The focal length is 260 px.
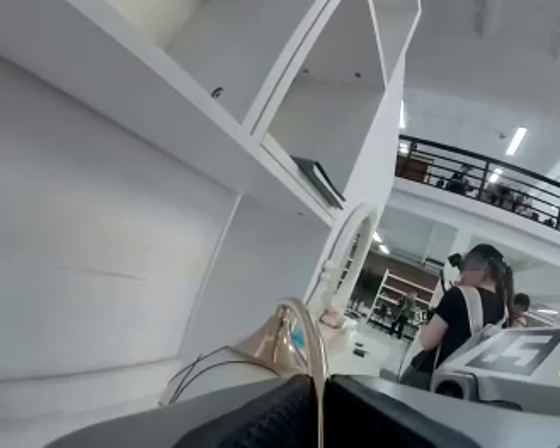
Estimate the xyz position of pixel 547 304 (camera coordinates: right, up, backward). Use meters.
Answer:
(5.019, -1.427, -3.150)

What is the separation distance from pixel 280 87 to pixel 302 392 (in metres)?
0.262

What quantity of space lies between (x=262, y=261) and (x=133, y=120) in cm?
35.6

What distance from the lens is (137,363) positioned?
486 mm

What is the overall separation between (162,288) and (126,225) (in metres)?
0.164

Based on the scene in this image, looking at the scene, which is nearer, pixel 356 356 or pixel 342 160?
pixel 342 160

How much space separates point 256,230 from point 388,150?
151.6 centimetres

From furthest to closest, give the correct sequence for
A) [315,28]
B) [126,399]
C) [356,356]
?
[356,356], [126,399], [315,28]

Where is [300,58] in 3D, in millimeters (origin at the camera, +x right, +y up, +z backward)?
(18, 180, -257)

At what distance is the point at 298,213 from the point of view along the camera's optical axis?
0.499 metres

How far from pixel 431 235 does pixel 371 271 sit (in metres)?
1.495

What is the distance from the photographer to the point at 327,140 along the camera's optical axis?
1.735 ft

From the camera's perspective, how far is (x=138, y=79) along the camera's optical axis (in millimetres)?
174

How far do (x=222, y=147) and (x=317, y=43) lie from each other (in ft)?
1.199

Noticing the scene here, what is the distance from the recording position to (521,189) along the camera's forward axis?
3407mm

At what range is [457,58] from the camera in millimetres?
3498

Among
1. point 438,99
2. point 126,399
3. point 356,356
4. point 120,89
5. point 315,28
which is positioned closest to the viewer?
point 120,89

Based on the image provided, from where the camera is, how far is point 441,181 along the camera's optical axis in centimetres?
401.4

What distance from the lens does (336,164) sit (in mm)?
505

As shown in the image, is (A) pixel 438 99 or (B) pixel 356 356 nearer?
(B) pixel 356 356

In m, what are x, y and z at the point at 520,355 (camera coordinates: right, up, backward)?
(0.139, -0.075, -0.099)

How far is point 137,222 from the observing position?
1.412ft

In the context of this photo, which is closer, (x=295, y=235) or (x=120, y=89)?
(x=120, y=89)
